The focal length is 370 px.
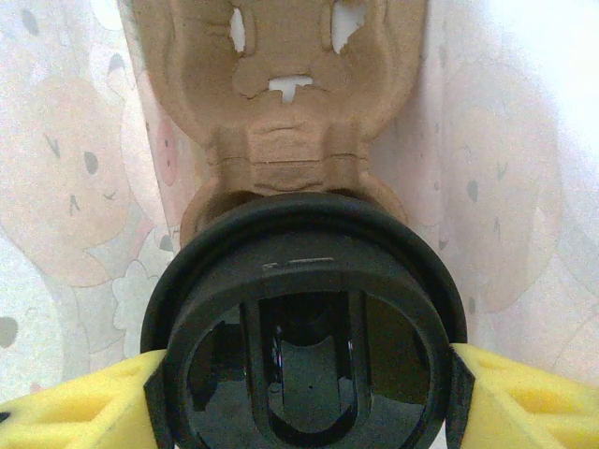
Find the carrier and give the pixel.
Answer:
(281, 94)

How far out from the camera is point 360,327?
0.08m

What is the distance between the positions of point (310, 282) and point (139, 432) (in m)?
0.04

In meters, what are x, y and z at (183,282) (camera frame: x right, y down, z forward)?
(-0.029, 0.014, 0.090)

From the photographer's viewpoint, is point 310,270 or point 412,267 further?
point 412,267

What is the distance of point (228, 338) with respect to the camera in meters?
0.08

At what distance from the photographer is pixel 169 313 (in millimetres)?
92

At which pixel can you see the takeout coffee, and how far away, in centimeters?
(304, 319), 8.1 centimeters

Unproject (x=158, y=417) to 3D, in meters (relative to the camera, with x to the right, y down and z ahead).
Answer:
(-0.032, 0.043, 0.081)

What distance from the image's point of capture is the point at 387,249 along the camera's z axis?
9.1 centimetres

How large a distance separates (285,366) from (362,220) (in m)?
0.04

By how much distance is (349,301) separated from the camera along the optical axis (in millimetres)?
77

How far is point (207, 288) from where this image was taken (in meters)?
0.08

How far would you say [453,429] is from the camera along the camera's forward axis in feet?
0.28

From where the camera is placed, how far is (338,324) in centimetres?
8.1

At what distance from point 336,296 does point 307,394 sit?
2.4cm
